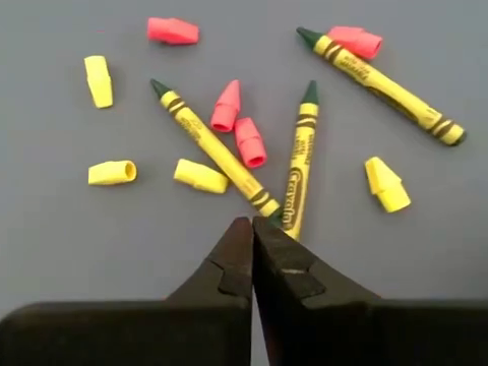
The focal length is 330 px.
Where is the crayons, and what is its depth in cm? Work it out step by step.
Location: (221, 153)
Edge pixels: (151, 80), (276, 216)
Size in pixels = √((276 − 151)² + (216 − 80)²) = 185 px
True size ≈ 9.2 cm
Distance from the camera = focal length × true size / size in pixels = 330 × 9.2 / 185 = 16.4 cm
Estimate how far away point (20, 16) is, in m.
0.186
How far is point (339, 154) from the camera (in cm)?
15.7
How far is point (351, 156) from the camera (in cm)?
15.6
